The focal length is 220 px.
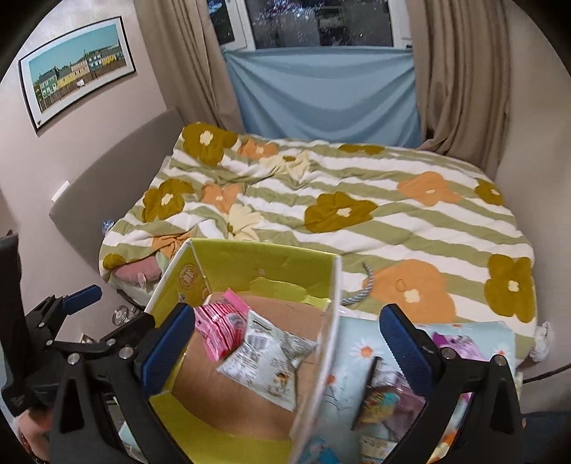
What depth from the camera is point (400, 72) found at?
844 mm

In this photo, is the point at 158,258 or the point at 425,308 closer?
the point at 425,308

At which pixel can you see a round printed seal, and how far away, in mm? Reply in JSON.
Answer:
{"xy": [190, 276], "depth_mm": 352}

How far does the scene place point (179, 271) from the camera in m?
0.329

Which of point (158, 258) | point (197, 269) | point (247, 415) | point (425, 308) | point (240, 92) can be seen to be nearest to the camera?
point (247, 415)

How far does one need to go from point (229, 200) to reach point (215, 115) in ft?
2.407

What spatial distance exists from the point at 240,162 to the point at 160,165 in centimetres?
57.5

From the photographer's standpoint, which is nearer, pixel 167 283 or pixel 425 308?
pixel 167 283

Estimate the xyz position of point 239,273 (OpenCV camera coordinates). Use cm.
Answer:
(-8.1, 5.1, 37.2)

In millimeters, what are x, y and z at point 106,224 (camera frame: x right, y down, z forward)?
(-868, -93, 796)

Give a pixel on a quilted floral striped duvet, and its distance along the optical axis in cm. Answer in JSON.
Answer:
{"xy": [357, 214], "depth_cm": 73.9}

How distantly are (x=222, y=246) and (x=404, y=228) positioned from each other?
58.9cm

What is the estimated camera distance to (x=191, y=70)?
0.933 meters

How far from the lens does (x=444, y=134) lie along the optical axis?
84.4 centimetres

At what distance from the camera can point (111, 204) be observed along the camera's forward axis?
85.3 centimetres

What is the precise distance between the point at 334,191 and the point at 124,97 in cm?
137.5

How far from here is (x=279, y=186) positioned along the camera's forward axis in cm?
93.1

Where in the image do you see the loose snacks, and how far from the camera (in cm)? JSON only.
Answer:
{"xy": [385, 400], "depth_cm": 19.7}

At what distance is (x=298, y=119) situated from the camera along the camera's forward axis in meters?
1.301

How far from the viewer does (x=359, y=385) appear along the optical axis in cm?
26.9
